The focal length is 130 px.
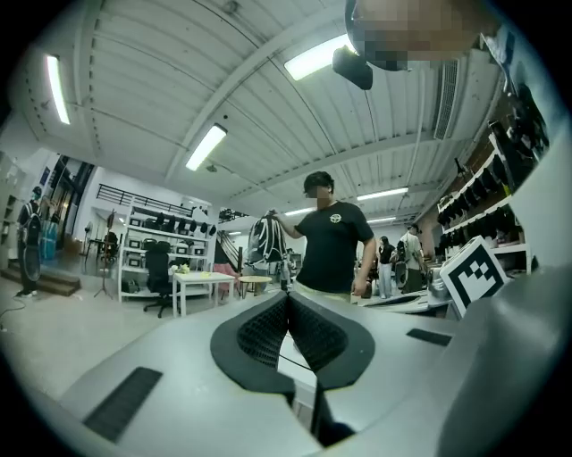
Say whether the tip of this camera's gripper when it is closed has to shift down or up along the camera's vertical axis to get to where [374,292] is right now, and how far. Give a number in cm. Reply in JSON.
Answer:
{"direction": "down", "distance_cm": 180.5}

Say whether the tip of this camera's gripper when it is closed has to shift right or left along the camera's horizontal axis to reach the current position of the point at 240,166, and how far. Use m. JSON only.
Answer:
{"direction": "left", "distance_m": 0.962}

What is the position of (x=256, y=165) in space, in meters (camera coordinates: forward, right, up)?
(2.675, -0.617, 1.268)

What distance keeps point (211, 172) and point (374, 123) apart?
3370 mm

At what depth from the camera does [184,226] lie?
264.3 cm

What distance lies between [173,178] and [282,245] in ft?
11.932

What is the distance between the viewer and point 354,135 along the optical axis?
178.2cm

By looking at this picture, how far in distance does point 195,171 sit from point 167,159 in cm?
70.9

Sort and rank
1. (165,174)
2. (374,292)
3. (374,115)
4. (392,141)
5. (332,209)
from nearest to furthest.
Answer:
(332,209)
(374,115)
(392,141)
(165,174)
(374,292)

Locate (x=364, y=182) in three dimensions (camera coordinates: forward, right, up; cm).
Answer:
(309.5, 202.8, 110.7)

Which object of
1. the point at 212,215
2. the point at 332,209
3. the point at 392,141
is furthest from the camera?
the point at 212,215

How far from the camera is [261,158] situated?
2.465 meters

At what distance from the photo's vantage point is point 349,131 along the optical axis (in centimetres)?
173.6

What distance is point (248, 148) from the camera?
7.196 ft

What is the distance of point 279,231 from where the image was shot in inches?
49.25

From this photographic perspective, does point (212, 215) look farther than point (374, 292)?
Yes

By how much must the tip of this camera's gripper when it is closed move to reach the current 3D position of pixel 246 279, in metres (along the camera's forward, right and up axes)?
(2.061, -0.678, -0.883)

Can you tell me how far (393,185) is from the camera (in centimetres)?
303.2

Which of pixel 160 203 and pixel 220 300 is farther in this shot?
pixel 160 203

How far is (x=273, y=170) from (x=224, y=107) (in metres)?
1.642

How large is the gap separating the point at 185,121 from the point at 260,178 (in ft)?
6.443

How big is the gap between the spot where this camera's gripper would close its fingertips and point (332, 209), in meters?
0.982

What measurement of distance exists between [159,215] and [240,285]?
2605mm

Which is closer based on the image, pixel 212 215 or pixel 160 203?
pixel 212 215

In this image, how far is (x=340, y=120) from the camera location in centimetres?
157.4

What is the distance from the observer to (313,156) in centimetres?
238.5

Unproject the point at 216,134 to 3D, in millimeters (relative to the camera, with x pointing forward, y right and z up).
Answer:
(1415, -872, 1164)
